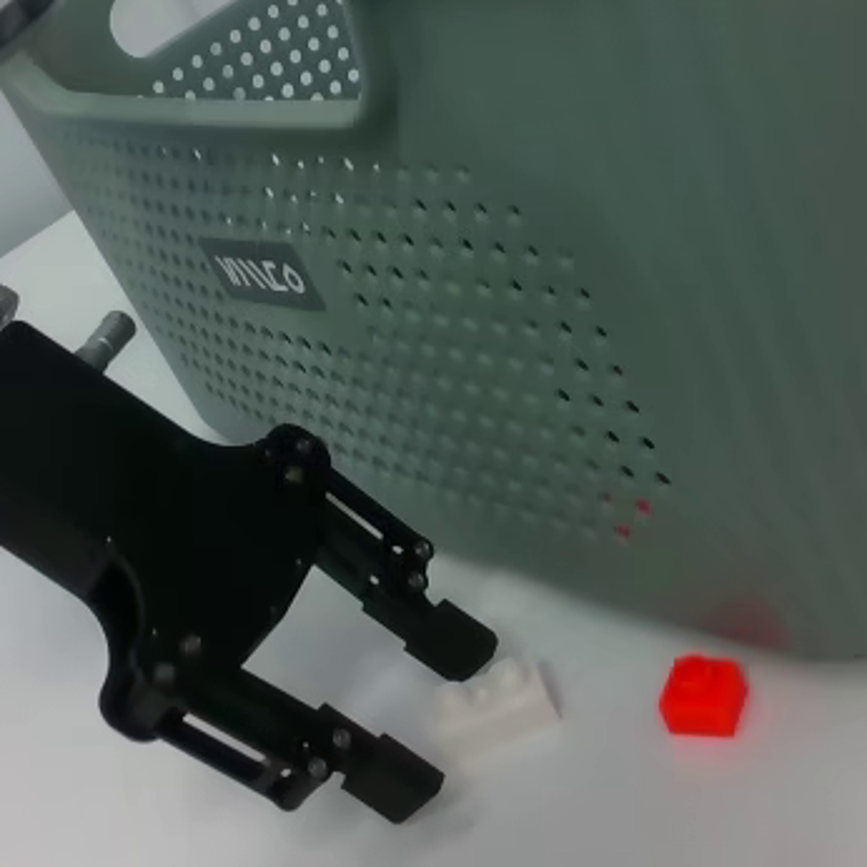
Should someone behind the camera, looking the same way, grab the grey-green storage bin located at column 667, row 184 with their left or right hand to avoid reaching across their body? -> right
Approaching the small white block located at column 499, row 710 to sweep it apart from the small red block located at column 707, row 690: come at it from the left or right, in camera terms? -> right
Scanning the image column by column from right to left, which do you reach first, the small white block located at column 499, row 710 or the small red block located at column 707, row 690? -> the small red block
